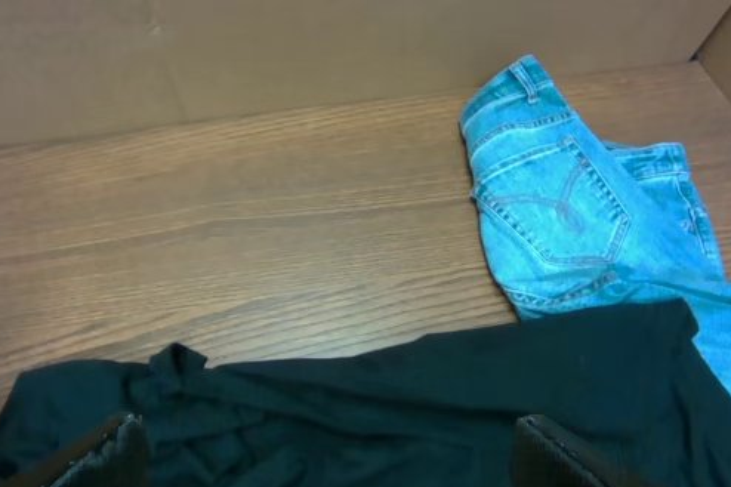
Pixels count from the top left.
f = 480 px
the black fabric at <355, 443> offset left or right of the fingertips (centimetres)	right: 2.3
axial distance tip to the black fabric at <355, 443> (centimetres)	23.2
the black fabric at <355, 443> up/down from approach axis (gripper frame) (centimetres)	down: 23.2
